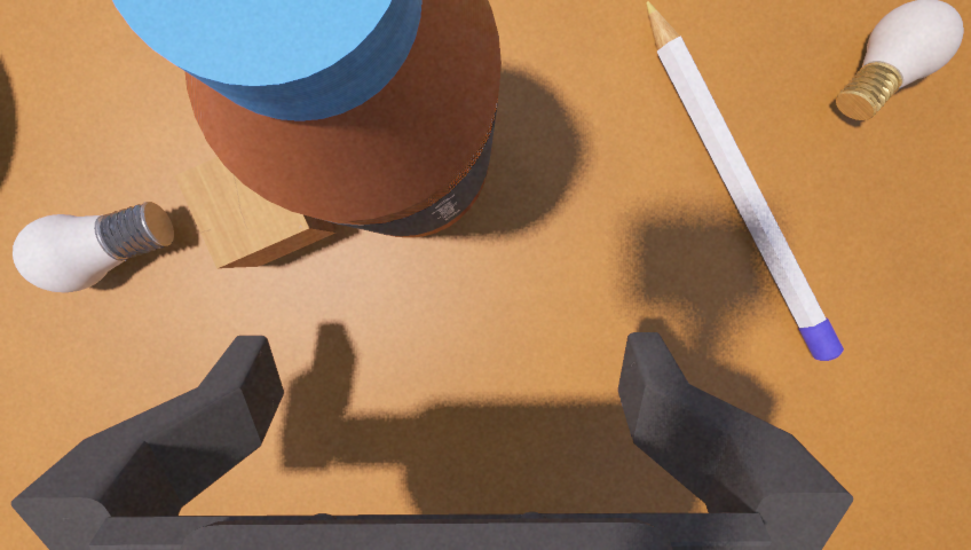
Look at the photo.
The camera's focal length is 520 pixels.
What is the fingertip distance to the bottle? I need it in cm.
8.7cm in a straight line.
Fingertips to the bulb seen at (87, 245): how far? I need it in cm.
It's 10.6cm.
What forward distance along the gripper's pointing direction separates the fingertips from the bulb seen at (901, 54)? I need it in cm.
About 5.7cm.
Tool tip moves 6cm along its heading. Still short of the pencil afterwards? (yes/no)
no
Side of the cube with respect to the end effector: left or right?
The cube? left.
